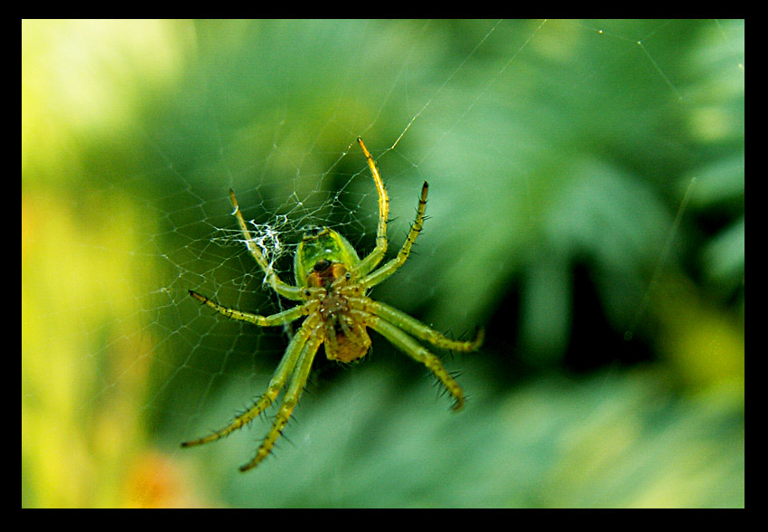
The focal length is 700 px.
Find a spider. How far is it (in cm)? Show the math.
Location: (333, 315)
Edge pixels: (195, 445), (426, 182)
Size in pixels = √((426 - 195)² + (445 - 182)²) = 350 px
Physical size ≈ 1.6 cm
Distance = focal length · physical size / size in pixels = 700 · 1.6 / 350 = 3.2 cm
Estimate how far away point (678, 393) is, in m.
0.029
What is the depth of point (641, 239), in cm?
3.0
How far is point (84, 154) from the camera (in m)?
0.028
